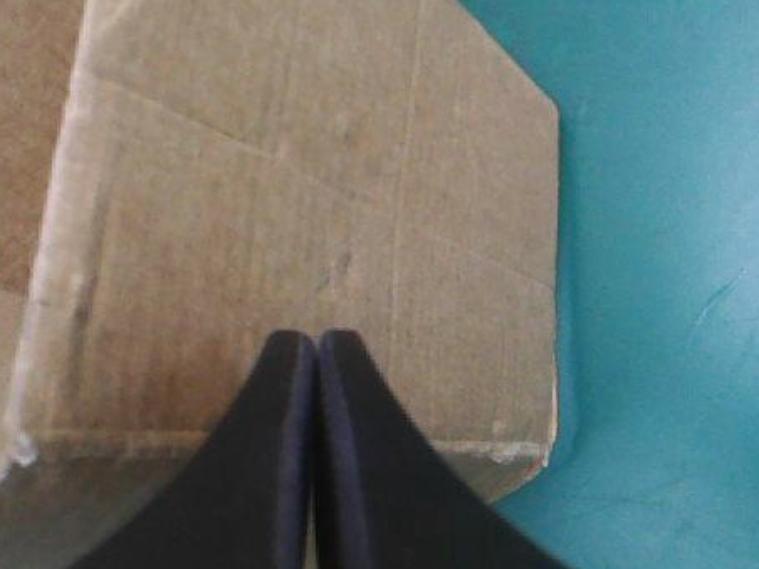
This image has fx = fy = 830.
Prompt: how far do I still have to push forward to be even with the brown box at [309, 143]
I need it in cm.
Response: 3.5 centimeters

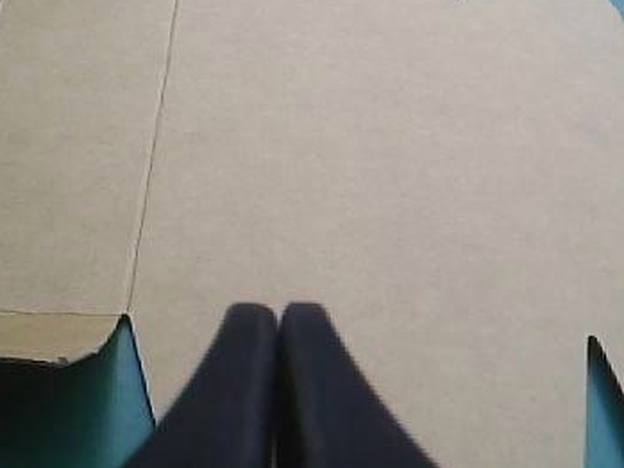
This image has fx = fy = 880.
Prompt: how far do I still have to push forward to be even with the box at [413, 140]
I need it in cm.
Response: 28.9 centimeters

